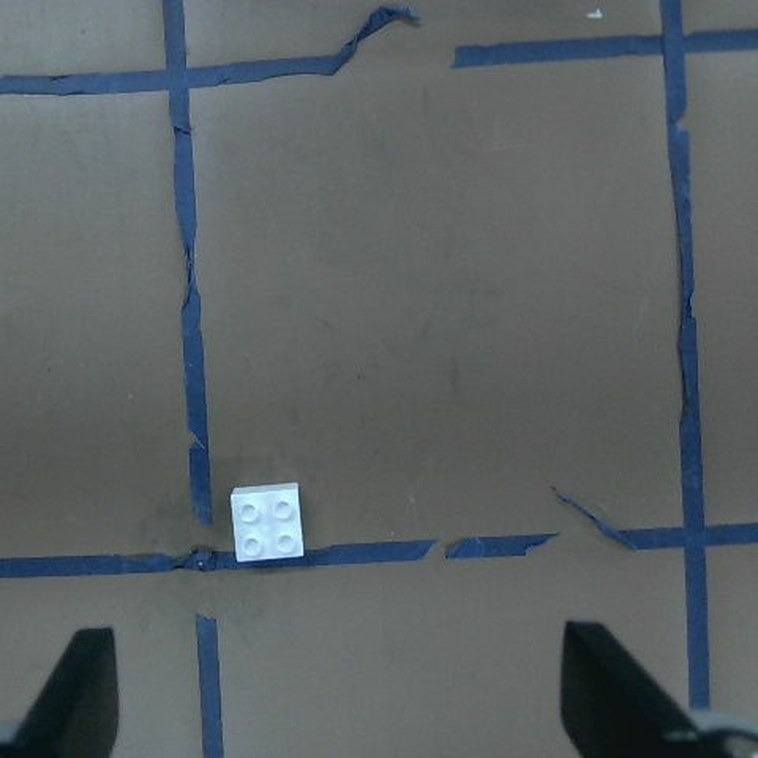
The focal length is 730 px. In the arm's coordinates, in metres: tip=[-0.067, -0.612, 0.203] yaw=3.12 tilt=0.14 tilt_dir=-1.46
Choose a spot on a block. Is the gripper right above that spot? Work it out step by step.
Block: pixel (266, 512)
Where the gripper would land: (315, 505)
Error right in the image ≈ -0.023 m
Error up in the image ≈ 0.001 m
Image right, in the arm's axes = (cos(yaw), sin(yaw)) = (cos(3.12), sin(3.12)) = (-1.000, 0.022)
Image up, in the arm's axes = (-sin(yaw), cos(yaw)) = (-0.022, -1.000)
Move = error right * image right + error up * image up = -0.023 * (-1.000, 0.022) + 0.001 * (-0.022, -1.000) = (0.023, -0.002) m
Target = tip + move = (-0.067, -0.612) + (0.023, -0.002) = (-0.044, -0.614) m
Length of the move = sqrt(0.023^2 + (-0.002)^2) = 0.023 m
Lined up (within 0.02 m)? 0.023 >= 0.02, so no
